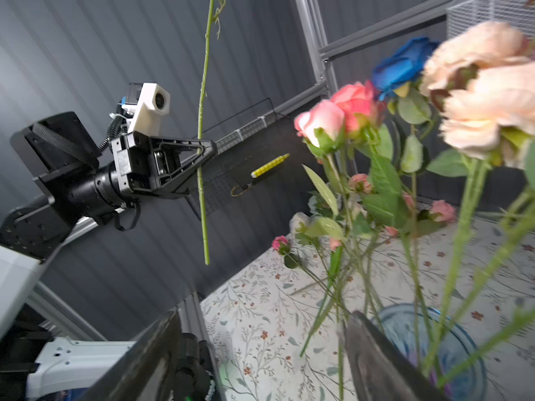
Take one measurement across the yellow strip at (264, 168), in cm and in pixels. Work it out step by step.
Physical size ≈ 12.4 cm
Edge pixels: (251, 176), (289, 154)
Size in pixels = √((289 − 251)² + (176 − 154)²) = 44 px
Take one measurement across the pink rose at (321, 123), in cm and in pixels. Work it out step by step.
Physical size ≈ 5.4 cm
Edge pixels: (302, 135), (343, 111)
Size in pixels = √((343 − 302)² + (135 − 111)²) = 48 px
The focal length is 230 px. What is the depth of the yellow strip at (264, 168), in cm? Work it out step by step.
Depth = focal length × physical size / size in pixels = 230 × 12.4 / 44 = 64.8 cm
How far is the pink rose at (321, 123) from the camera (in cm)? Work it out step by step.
Depth = focal length × physical size / size in pixels = 230 × 5.4 / 48 = 25.9 cm
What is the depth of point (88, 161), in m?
0.28
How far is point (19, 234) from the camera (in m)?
0.27
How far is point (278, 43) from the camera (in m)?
0.70
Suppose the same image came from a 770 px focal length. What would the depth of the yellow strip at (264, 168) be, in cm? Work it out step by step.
Depth = focal length × physical size / size in pixels = 770 × 12.4 / 44 = 217.0 cm
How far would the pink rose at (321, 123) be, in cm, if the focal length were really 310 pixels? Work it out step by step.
Depth = focal length × physical size / size in pixels = 310 × 5.4 / 48 = 34.9 cm
